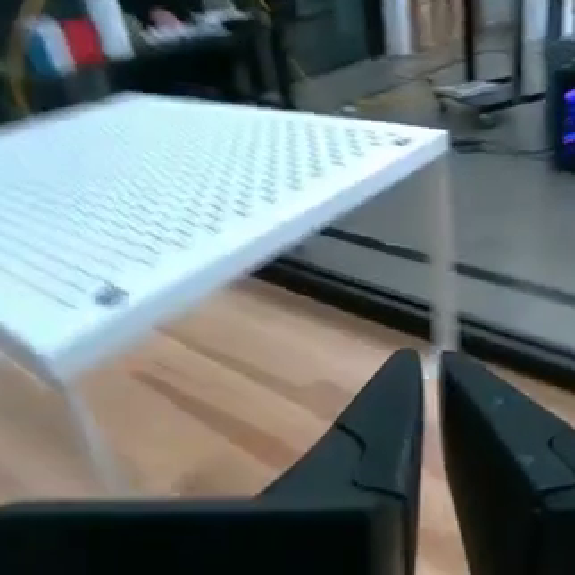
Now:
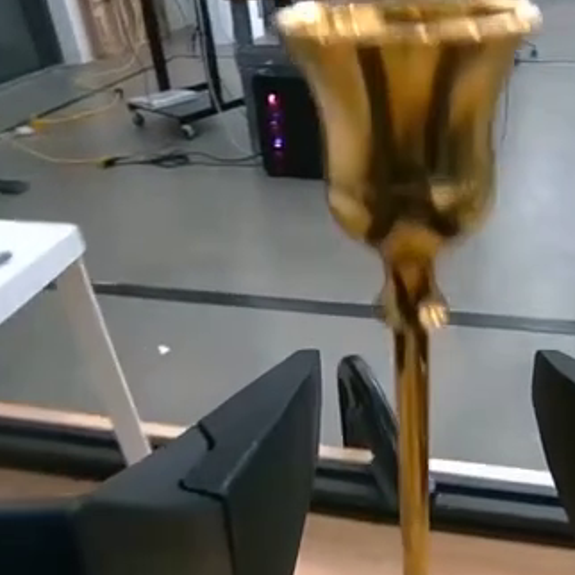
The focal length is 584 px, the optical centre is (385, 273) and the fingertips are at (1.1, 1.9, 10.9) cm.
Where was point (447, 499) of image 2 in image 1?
out of view
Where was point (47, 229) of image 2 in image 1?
[428, 130]
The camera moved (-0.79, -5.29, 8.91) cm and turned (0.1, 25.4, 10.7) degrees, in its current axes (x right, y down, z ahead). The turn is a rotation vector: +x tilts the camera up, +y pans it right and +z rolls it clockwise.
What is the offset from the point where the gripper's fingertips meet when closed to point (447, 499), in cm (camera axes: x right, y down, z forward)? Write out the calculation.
Match in image 1: out of view, so can't triangulate
Estimated depth: about 27.1 cm
Right of the camera = (x - centre x) * depth / focal length = (447 - 385) * 27.1 / 584 = 2.9 cm
Down from the camera = (y - centre y) * depth / focal length = (499 - 273) * 27.1 / 584 = 10.5 cm
From the fingertips = (right, down, depth) - fingertips = (2.9, 10.5, 27.1) - (1.1, 1.9, 10.9) = (1.8, 8.6, 16.2) cm
Between the fingers? no
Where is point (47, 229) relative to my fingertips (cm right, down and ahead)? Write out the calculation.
Match in image 1: (428, 130)
Lens distortion: small
With the camera's turn undone = (428, 130) rotated by (-0.1, -25.4, -10.7) degrees = (129, 139)
Shift in y = 139 - 229 = -90 px
Pixels from centre = 139 - 273 = -134 px
Depth = (focal length * move down - pixels from centre * move ahead) / shift = (584 * (-5.29) - (-134) * 8.91) / (-90) = (-3089.36 - (-1193.94)) / (-90) = -1895.42 / (-90) = 21.1 cm
Right of the camera = (x - centre x) * depth / focal length = (47 - 385) * 21.1 / 584 = -12.2 cm
Down from the camera = (y - centre y) * depth / focal length = (229 - 273) * 21.1 / 584 = -1.6 cm
From the fingertips = (right, down, depth) - fingertips = (-12.2, -1.6, 21.1) - (1.1, 1.9, 10.9) = (-13.3, -3.5, 10.2) cm
Between the fingers? no
